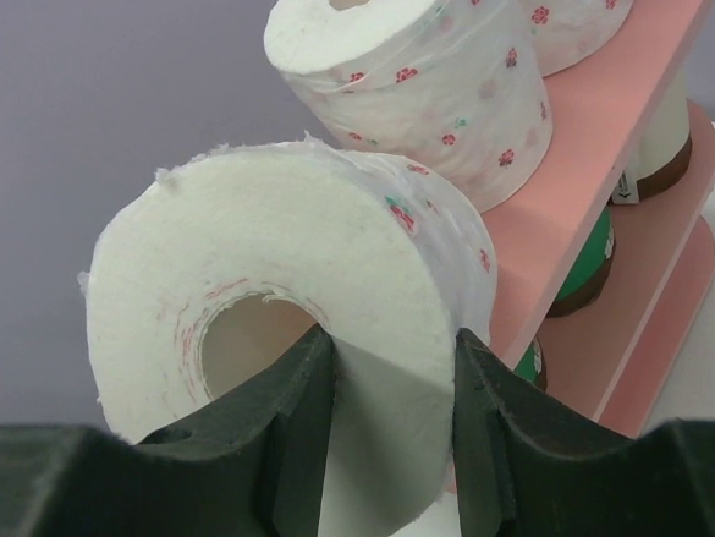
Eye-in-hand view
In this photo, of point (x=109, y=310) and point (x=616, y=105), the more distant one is point (x=616, y=105).
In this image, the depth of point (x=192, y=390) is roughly 0.15 m.
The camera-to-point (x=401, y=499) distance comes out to 0.14 m.
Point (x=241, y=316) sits 0.14 m from the camera.
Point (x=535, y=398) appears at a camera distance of 0.09 m.
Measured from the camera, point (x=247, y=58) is 0.55 m away.
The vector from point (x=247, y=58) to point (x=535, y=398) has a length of 0.53 m.
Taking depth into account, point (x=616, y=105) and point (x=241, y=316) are 0.23 m apart.
